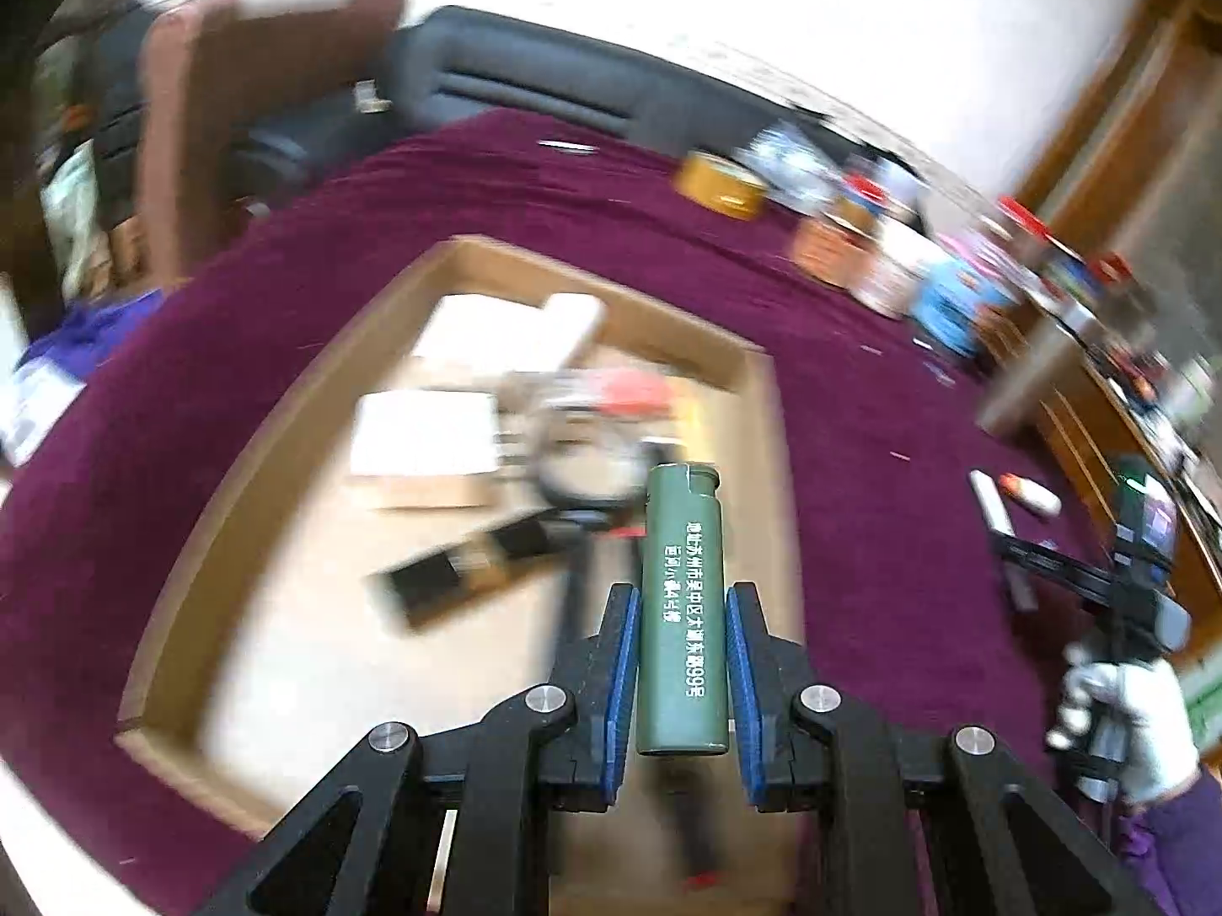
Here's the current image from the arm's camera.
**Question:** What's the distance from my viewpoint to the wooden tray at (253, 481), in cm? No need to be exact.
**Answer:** about 13cm

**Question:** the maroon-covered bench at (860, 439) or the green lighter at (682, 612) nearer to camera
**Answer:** the green lighter

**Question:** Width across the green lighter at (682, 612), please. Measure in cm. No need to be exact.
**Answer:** about 2cm

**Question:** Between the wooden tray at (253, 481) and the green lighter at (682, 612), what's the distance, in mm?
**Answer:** about 149mm

